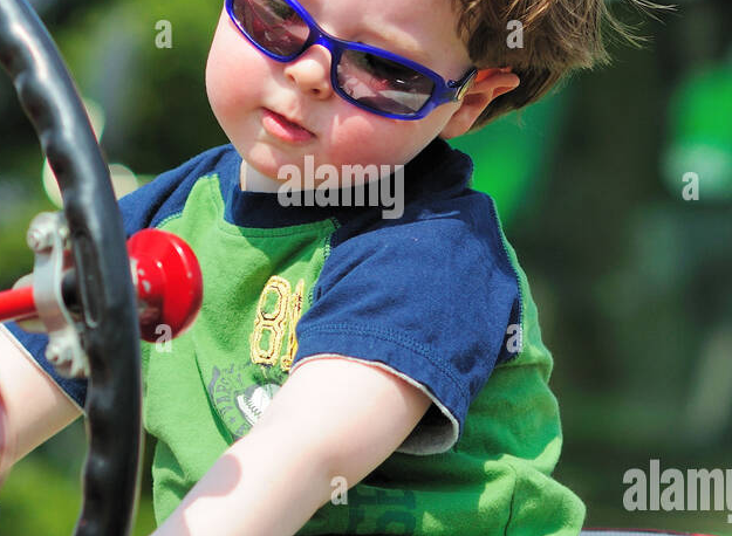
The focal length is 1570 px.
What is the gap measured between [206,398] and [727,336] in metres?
3.99

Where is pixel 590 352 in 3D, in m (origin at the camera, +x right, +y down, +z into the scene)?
(0.79, 0.30, 5.50)

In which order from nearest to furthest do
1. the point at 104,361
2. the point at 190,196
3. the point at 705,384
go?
the point at 104,361 → the point at 190,196 → the point at 705,384

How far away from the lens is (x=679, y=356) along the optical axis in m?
5.30

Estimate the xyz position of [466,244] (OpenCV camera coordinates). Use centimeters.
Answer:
(8, -2, 129)

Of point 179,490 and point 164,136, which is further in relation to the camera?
point 164,136

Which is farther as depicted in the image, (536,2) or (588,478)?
(588,478)

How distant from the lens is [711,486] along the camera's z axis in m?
5.76

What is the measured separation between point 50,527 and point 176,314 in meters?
4.44

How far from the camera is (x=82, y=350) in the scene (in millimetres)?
779

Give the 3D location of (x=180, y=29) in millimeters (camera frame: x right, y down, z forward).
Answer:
(-677, -871, 5711)

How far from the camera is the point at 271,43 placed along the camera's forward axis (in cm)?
122

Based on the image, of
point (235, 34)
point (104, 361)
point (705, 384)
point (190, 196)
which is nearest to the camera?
point (104, 361)

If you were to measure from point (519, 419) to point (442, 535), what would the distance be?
140mm

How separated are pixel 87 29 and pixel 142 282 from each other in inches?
199

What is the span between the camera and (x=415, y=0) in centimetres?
124

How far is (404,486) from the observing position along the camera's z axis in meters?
1.31

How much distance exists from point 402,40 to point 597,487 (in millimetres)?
4488

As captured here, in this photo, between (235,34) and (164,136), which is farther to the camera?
(164,136)

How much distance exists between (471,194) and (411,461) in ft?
0.79

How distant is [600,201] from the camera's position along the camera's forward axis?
5217 millimetres

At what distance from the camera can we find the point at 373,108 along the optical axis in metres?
1.23

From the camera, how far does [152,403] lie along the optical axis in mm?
1388
